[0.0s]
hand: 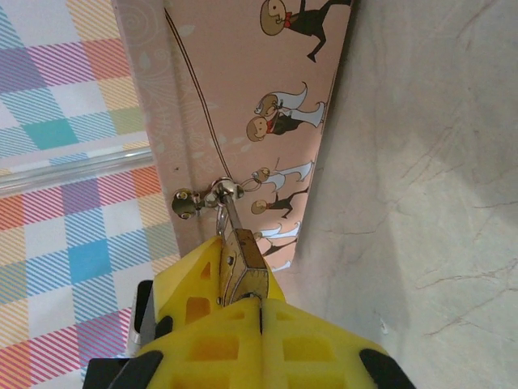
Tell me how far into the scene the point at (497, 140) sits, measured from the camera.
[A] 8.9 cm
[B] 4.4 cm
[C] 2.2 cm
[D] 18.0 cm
[A]
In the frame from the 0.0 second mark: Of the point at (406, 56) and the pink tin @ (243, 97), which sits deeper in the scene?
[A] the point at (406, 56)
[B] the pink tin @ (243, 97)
[B]
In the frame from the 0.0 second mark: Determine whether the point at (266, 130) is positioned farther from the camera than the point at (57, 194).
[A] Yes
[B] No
[B]
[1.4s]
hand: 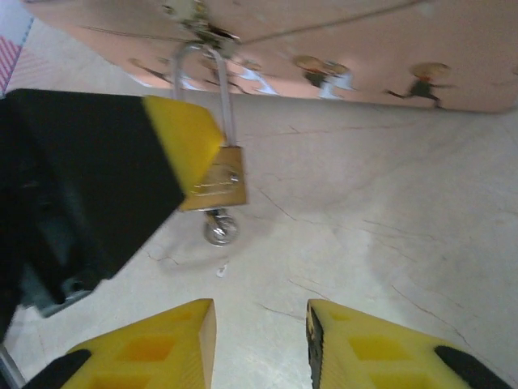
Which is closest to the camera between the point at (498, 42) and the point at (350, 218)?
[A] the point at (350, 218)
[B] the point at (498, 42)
[B]
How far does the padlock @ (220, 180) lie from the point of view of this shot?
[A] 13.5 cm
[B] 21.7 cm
[A]
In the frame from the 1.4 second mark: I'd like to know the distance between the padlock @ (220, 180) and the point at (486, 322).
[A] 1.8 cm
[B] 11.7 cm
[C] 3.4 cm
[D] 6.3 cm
[B]
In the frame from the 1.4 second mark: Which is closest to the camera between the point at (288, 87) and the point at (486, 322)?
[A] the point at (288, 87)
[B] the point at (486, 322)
[B]
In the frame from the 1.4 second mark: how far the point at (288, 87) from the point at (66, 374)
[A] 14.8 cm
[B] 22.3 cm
[A]
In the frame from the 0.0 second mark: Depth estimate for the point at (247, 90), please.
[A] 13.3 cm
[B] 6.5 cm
[A]
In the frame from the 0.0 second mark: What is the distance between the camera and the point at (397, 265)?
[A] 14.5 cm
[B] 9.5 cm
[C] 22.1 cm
[A]
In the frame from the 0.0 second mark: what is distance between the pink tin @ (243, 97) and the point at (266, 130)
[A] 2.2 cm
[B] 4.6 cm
[A]
